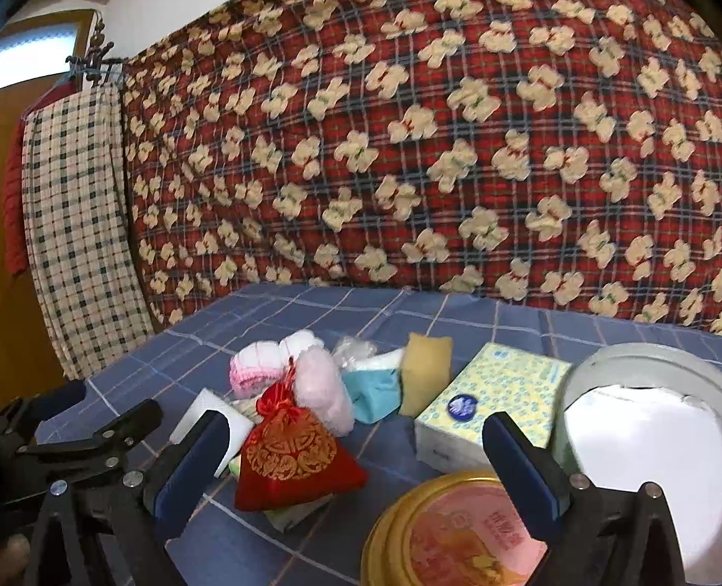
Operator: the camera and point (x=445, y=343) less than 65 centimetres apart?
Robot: Yes.
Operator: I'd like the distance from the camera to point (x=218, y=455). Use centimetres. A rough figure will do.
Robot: Depth: 9 centimetres.
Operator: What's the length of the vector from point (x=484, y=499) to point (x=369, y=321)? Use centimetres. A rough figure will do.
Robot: About 34 centimetres apart.
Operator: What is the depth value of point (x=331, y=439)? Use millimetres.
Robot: I'd say 189 millimetres.
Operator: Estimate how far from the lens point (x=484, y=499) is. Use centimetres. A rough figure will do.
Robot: 13 centimetres from the camera.
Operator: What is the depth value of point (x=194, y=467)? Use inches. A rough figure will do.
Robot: Maybe 3 inches.
